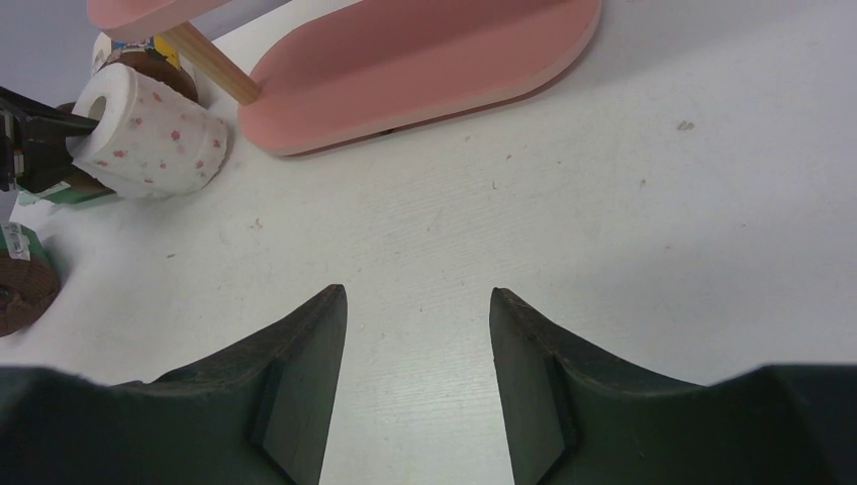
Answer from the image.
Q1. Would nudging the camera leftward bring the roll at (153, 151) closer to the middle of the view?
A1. yes

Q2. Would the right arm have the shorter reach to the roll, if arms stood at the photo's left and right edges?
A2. no

